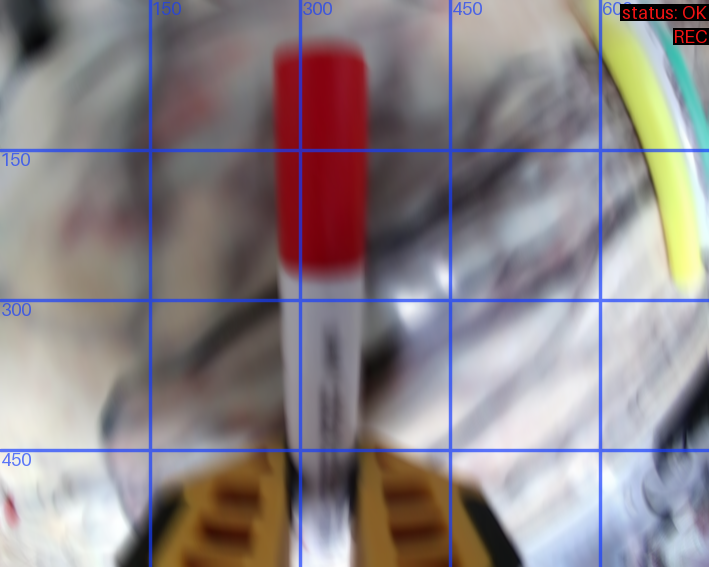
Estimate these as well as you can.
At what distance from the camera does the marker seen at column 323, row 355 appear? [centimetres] 6.4 cm.
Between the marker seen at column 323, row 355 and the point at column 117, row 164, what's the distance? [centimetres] 6.3 cm.
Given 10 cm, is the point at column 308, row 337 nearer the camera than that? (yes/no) Yes.
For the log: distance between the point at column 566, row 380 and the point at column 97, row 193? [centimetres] 14.8 cm.
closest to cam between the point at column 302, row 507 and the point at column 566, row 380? The point at column 302, row 507.
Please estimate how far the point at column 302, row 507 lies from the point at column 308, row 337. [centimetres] 4.9 cm.
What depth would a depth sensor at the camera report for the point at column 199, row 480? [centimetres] 6.6 cm.
